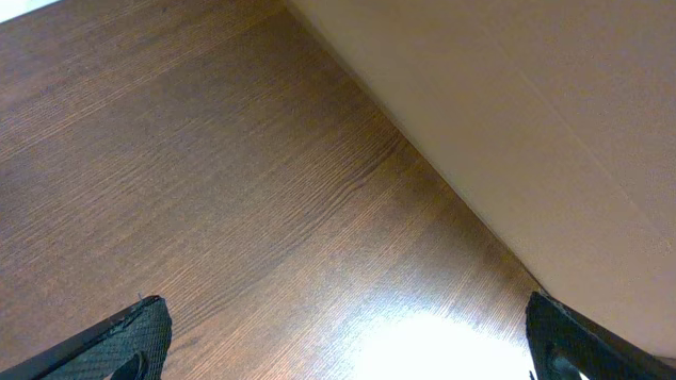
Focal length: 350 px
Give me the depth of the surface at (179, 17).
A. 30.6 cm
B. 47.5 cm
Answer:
B
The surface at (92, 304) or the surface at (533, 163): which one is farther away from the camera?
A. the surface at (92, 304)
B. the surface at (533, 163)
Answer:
B
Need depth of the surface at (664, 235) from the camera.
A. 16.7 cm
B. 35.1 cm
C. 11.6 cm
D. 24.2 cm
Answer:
B
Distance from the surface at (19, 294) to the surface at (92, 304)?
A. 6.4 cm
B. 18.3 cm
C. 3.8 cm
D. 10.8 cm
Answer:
A
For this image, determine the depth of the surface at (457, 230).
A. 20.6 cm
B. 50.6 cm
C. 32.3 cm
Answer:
B
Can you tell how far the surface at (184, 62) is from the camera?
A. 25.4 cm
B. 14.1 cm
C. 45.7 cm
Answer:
C
